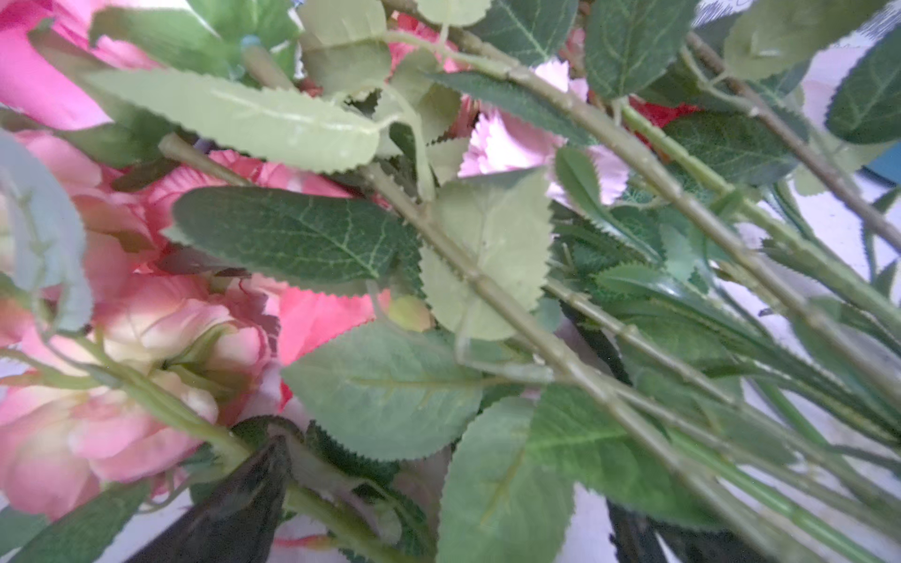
the pale pink bloom at column 508, row 145 less than 4 cm from the end effector fingertips nope
